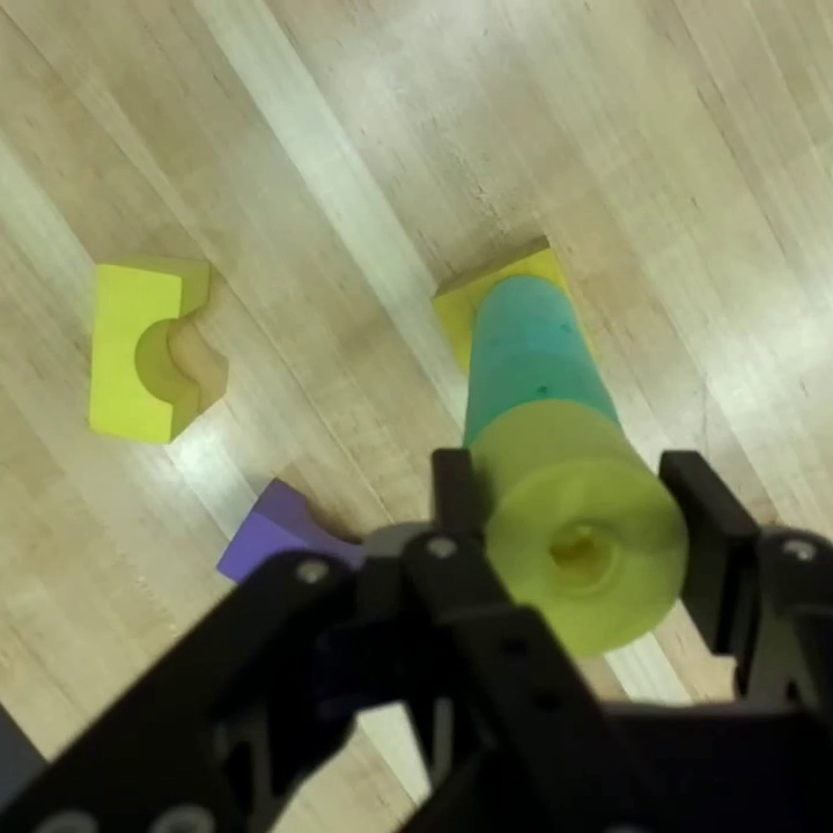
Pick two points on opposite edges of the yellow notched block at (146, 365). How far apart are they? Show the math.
Physical size ≈ 7.9 cm
Opposite edges: (141, 441), (154, 258)
Size in the image = √((154 - 141)² + (441 - 258)²) = 183 px
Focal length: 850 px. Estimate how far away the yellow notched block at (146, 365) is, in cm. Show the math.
Distance = focal length · physical size / size in the image = 850 · 7.9 / 183 = 36.7 cm
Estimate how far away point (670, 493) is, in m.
0.161
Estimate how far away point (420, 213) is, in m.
0.368
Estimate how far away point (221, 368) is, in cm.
40.1
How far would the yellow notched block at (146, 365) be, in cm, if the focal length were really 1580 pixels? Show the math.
Distance = focal length · physical size / size in the image = 1580 · 7.9 / 183 = 68.2 cm
